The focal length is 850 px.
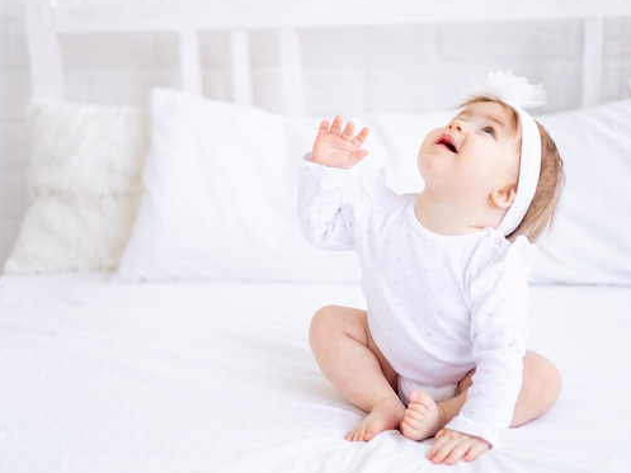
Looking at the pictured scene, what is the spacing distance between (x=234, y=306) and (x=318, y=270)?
0.17m

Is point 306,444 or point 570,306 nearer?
point 306,444

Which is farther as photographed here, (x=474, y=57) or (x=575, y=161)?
(x=474, y=57)

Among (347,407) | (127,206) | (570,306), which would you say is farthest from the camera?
(127,206)

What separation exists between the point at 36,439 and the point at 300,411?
11.7 inches

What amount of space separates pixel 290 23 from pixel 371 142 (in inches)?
12.3

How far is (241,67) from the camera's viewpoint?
1649 mm

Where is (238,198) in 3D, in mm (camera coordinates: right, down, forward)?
(-134, -66, 1464)

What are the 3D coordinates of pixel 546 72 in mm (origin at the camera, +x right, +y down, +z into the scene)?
(459, -325, 1673)

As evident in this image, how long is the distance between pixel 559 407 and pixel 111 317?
2.28ft

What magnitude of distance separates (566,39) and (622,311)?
634mm

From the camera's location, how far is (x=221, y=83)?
1774 millimetres

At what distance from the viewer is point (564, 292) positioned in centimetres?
137

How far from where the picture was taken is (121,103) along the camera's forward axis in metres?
1.83

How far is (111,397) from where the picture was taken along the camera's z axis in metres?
1.05

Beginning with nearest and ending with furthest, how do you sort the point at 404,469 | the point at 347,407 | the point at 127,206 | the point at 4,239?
the point at 404,469
the point at 347,407
the point at 127,206
the point at 4,239

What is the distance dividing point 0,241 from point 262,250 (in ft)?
2.62

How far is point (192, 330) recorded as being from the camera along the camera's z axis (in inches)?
49.6

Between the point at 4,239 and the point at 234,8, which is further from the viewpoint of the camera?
the point at 4,239

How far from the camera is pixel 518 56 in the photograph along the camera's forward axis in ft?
5.51

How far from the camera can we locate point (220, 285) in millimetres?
1462

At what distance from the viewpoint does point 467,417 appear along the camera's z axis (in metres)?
0.88

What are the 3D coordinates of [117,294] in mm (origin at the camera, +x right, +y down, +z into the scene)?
(-332, 98, 1420)
